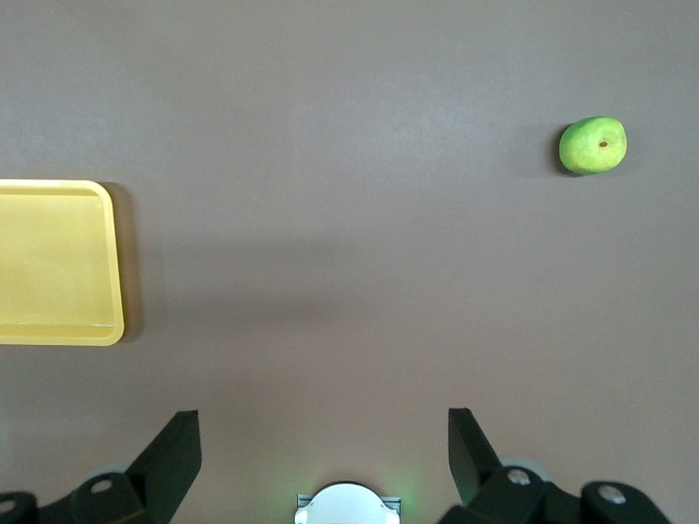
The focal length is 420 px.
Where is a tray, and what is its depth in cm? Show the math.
Position in the image: (59, 266)
Endpoints: (62, 180), (62, 344)
Span in pixels = 344 - 180 = 164 px
Actual span ≈ 26.6 cm
Distance from the camera = focal length · actual span / span in pixels = 420 · 26.6 / 164 = 68.1 cm
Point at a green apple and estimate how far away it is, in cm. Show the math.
Position in the image: (593, 144)
Endpoints: (590, 118), (595, 172)
Span in pixels = √((595 - 590)² + (172 - 118)²) = 54 px
Actual span ≈ 7.5 cm
Distance from the camera = focal length · actual span / span in pixels = 420 · 7.5 / 54 = 58.3 cm
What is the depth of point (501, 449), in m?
0.732
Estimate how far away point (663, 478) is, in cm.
73.6
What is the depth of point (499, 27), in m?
0.600
